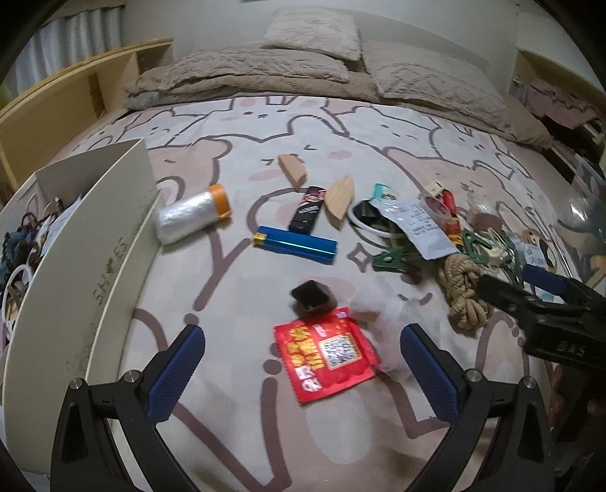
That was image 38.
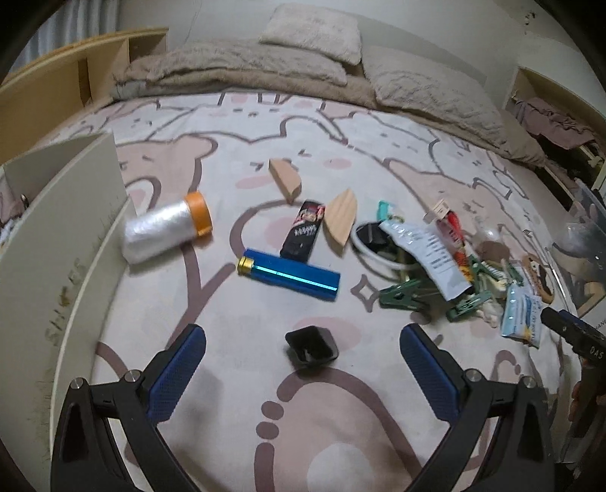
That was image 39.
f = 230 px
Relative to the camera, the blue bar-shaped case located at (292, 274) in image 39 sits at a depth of 184 millimetres.
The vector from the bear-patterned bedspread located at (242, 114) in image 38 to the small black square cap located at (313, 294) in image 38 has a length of 534 millimetres.
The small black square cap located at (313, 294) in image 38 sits 176 millimetres from the camera.
